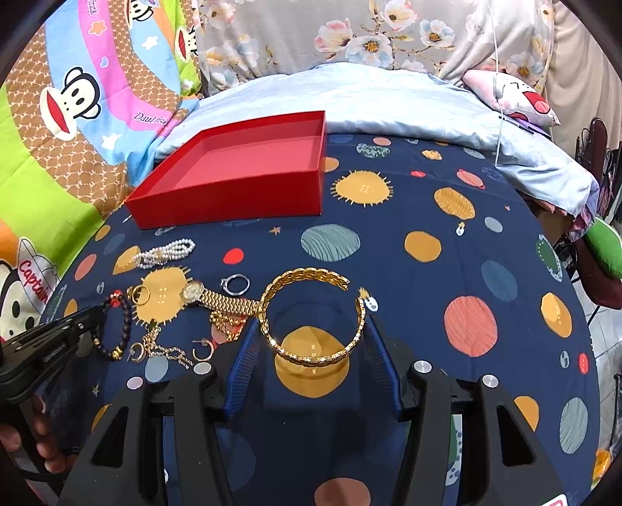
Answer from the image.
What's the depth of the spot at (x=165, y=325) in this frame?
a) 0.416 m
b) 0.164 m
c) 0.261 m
b

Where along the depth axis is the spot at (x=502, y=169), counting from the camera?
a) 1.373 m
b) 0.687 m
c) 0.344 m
c

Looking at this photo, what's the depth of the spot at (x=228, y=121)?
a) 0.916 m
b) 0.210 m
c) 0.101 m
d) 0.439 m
d

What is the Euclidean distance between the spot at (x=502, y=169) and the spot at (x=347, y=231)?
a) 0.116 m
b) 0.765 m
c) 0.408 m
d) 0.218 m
c

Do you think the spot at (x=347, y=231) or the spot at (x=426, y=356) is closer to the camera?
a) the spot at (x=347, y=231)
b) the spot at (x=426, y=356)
b

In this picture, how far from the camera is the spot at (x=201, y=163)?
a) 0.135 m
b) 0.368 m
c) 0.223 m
b

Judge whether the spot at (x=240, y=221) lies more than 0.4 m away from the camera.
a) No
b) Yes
a

